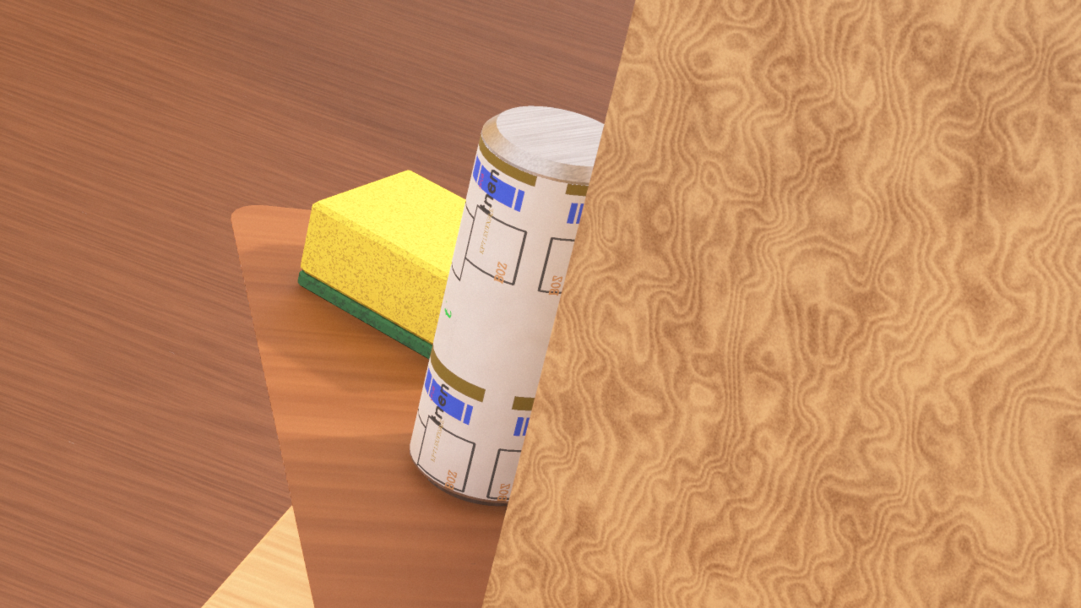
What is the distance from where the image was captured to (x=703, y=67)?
2.056ft

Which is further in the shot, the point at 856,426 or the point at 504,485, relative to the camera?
the point at 504,485

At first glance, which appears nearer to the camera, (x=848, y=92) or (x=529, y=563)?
(x=848, y=92)

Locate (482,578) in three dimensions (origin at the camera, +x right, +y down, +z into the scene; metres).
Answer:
(-0.019, 0.092, 0.806)

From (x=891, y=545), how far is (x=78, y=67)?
7.895 feet

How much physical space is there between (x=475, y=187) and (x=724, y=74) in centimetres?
19.6

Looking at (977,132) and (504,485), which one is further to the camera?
(504,485)

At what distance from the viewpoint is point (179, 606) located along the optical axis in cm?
199.7

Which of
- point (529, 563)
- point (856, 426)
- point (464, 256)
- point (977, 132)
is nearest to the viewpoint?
point (977, 132)

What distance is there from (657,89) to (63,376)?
170.8 cm

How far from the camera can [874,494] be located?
1.995ft

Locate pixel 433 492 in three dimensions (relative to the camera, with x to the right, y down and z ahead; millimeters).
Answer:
(-37, 66, 846)

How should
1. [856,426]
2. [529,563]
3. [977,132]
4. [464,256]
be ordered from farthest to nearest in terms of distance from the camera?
[464,256] → [529,563] → [856,426] → [977,132]

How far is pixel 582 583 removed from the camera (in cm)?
69.5

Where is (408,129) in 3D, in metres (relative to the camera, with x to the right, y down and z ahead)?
(-0.162, -0.213, 2.951)

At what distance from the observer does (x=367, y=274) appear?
0.935m

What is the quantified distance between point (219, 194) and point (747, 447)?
2.091 meters

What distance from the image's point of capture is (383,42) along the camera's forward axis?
125.24 inches

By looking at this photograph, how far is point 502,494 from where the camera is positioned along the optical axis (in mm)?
840

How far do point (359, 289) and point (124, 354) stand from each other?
1435 mm

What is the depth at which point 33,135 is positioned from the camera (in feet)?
8.891

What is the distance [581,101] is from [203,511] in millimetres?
1171

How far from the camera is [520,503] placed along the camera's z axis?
70.9 centimetres
